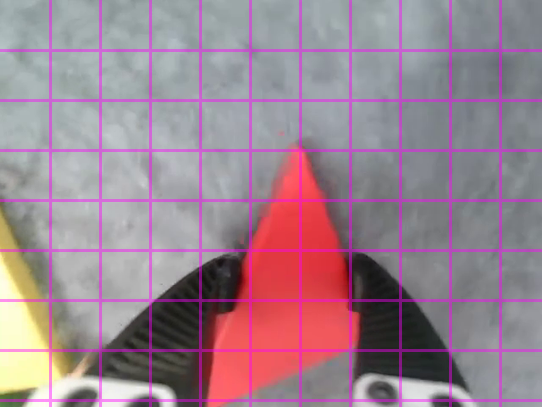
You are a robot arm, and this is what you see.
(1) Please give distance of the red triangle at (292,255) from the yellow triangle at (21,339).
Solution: roughly 9.2 cm
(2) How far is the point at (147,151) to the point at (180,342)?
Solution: I get 5.4 cm.
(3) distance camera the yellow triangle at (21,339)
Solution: Close to 12.3 cm.
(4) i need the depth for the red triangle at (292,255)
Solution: Somewhere near 11.1 cm.
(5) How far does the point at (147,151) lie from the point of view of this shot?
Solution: Close to 10.9 cm.
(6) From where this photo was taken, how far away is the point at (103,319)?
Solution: Somewhere near 13.1 cm.
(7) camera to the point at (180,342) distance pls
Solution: I'd say 8.7 cm.
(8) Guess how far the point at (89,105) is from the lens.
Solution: Approximately 10.4 cm.
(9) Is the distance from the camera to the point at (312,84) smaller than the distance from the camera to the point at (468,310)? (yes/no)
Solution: Yes.
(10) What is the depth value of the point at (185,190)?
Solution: It's roughly 11.4 cm from the lens.
